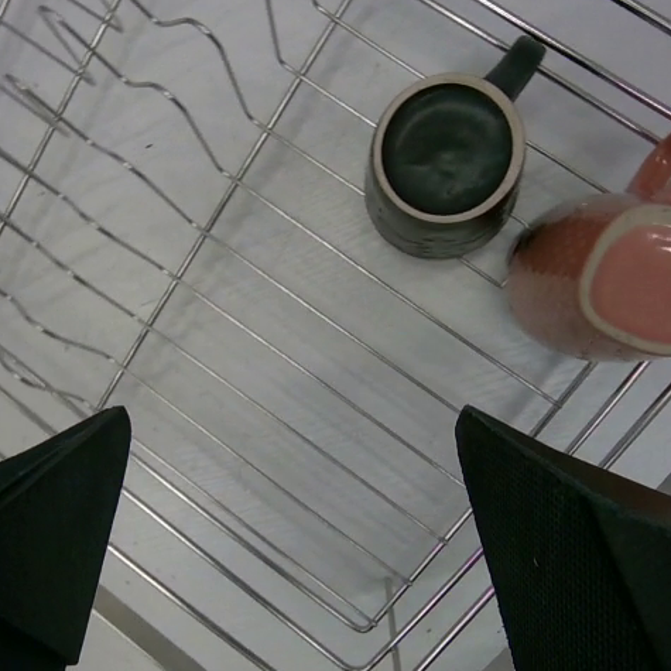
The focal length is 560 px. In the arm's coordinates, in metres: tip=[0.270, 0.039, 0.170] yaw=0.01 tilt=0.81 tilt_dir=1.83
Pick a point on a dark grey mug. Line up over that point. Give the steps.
Dark grey mug: pixel (448, 146)
Where the gripper would land: (364, 346)
Offset right in the picture ≈ 0.041 m
Offset up in the picture ≈ 0.079 m
Picture right, in the arm's axes = (cos(yaw), sin(yaw)) = (cos(0.01), sin(0.01)) = (1.000, 0.010)
Picture up, in the arm's axes = (-sin(yaw), cos(yaw)) = (-0.010, 1.000)
Move = offset right × picture right + offset up × picture up = 0.041 × (1.000, 0.010) + 0.079 × (-0.010, 1.000) = (0.040, 0.079) m
New position = tip + move = (0.270, 0.039) + (0.040, 0.079) = (0.310, 0.118) m
Length of the move = √(0.040² + 0.079²) = 0.089 m
Lined up already (within 0.02 m)? 0.089 ≥ 0.02, so no
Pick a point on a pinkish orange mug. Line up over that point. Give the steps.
Pinkish orange mug: pixel (622, 283)
Where the gripper would land: (364, 346)
Offset right in the picture ≈ 0.092 m
Offset up in the picture ≈ 0.033 m
Picture right, in the arm's axes = (cos(yaw), sin(yaw)) = (cos(0.01), sin(0.01)) = (1.000, 0.010)
Picture up, in the arm's axes = (-sin(yaw), cos(yaw)) = (-0.010, 1.000)
Move = offset right × picture right + offset up × picture up = 0.092 × (1.000, 0.010) + 0.033 × (-0.010, 1.000) = (0.092, 0.034) m
New position = tip + move = (0.270, 0.039) + (0.092, 0.034) = (0.362, 0.073) m
Length of the move = √(0.092² + 0.034²) = 0.098 m
Lined up already (within 0.02 m)? 0.098 ≥ 0.02, so no
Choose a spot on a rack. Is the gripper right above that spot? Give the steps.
Rack: pixel (205, 236)
Where the gripper would land: (364, 346)
Offset right in the picture ≈ -0.088 m
Offset up in the picture ≈ 0.060 m
Picture right, in the arm's axes = (cos(yaw), sin(yaw)) = (cos(0.01), sin(0.01)) = (1.000, 0.010)
Picture up, in the arm's axes = (-sin(yaw), cos(yaw)) = (-0.010, 1.000)
Move = offset right × picture right + offset up × picture up = -0.088 × (1.000, 0.010) + 0.060 × (-0.010, 1.000) = (-0.089, 0.059) m
New position = tip + move = (0.270, 0.039) + (-0.089, 0.059) = (0.181, 0.098) m
Length of the move = √((-0.089)² + 0.059²) = 0.107 m
Lined up (within 0.02 m)? 0.107 ≥ 0.02, so no
